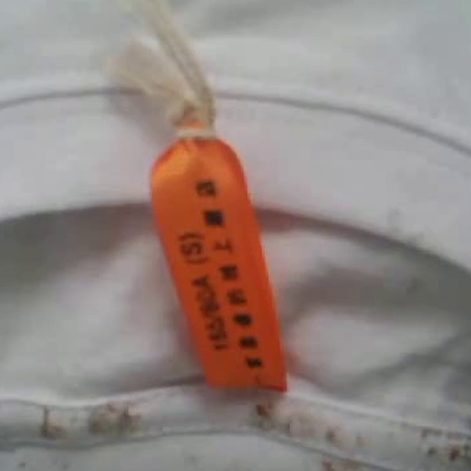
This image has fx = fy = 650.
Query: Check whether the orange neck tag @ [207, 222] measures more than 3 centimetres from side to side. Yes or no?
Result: No
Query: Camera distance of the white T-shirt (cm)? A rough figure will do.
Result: 10 centimetres
